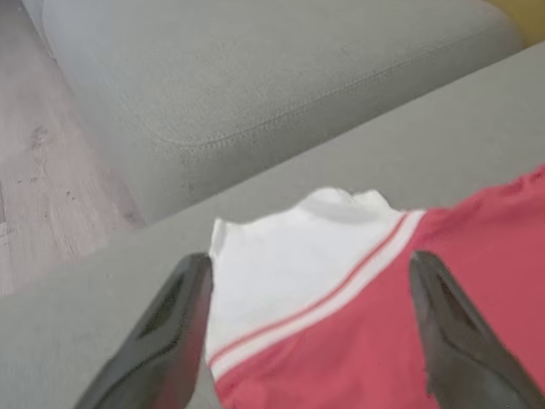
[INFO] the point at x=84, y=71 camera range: 88 centimetres
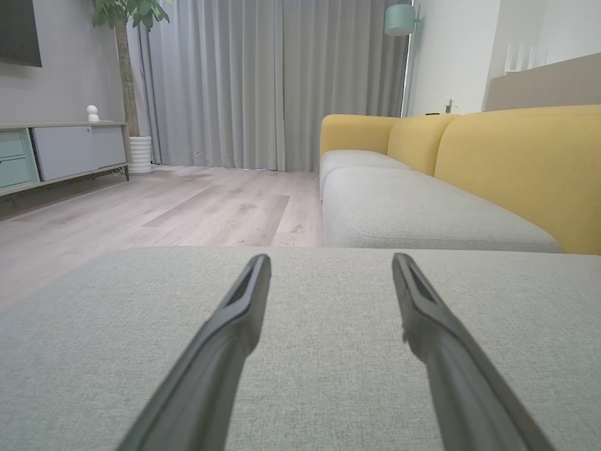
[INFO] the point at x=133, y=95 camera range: 306 centimetres
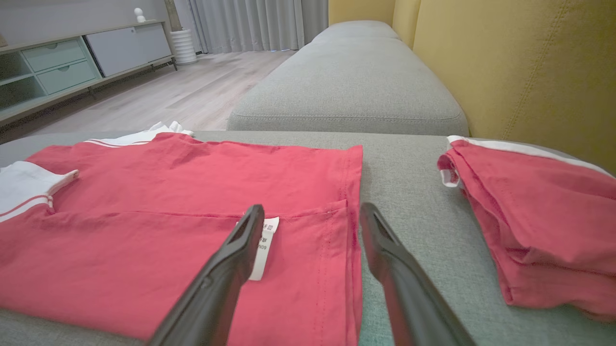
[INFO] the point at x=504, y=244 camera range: 15 centimetres
